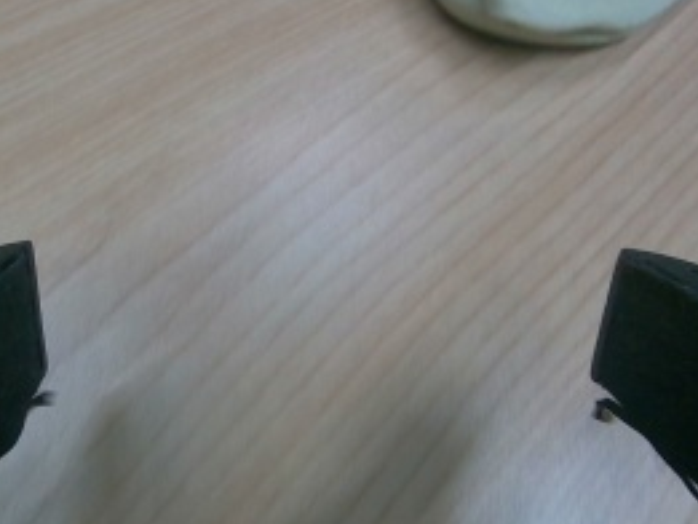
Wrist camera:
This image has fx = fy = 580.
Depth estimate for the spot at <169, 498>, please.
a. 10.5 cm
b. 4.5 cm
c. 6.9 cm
a
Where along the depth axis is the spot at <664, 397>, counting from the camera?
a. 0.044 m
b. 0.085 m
b
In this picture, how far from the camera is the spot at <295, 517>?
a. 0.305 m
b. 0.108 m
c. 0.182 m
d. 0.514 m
b
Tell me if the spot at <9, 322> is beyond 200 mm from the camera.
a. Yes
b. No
b
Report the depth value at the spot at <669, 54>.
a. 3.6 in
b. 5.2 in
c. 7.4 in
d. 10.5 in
c
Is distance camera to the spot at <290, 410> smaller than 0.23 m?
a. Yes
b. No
a
